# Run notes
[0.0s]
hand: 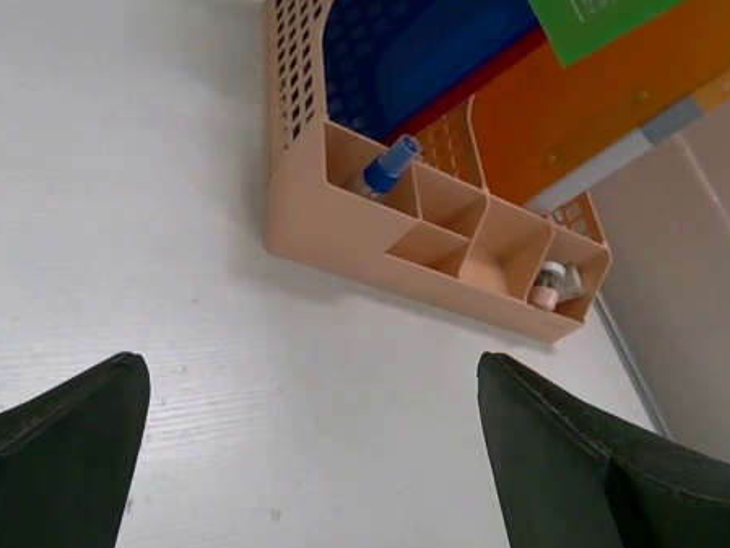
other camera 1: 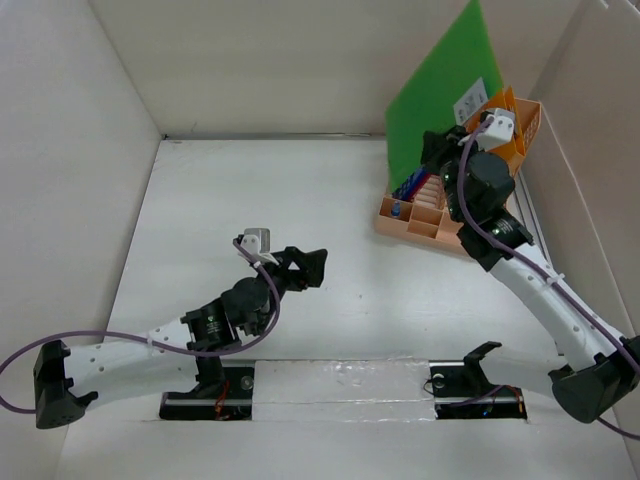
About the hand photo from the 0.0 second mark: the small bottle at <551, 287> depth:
60 centimetres
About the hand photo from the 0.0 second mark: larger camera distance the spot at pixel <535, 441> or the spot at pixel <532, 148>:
the spot at pixel <532, 148>
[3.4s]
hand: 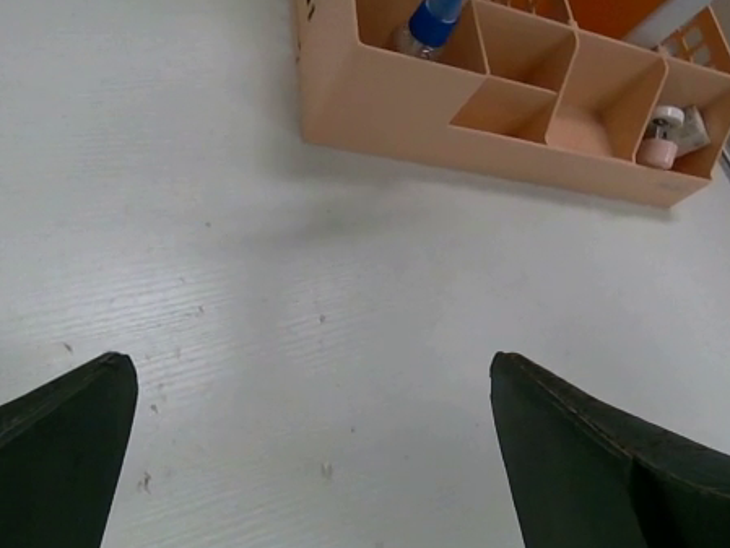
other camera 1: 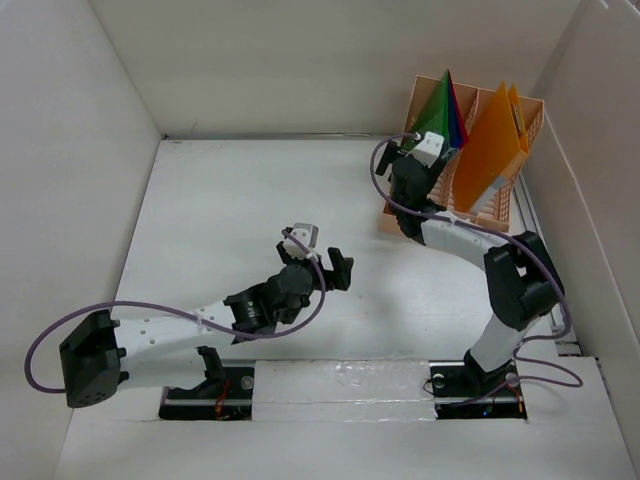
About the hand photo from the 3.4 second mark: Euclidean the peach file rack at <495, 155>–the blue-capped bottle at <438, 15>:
11 centimetres
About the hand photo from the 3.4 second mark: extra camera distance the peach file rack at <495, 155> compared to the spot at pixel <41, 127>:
10 centimetres
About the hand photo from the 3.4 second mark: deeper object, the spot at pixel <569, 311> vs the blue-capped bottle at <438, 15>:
the spot at pixel <569, 311>
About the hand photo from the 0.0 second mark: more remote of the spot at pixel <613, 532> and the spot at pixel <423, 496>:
the spot at pixel <423, 496>
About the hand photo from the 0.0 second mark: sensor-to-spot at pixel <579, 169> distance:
55 centimetres
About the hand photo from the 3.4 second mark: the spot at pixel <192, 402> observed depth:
30 centimetres
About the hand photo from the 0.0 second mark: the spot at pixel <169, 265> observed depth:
43 centimetres
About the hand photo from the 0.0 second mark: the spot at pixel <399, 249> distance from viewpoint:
53 centimetres
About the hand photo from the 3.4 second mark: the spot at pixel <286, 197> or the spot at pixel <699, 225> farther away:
the spot at pixel <699, 225>
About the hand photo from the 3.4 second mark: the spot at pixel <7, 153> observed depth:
32 centimetres
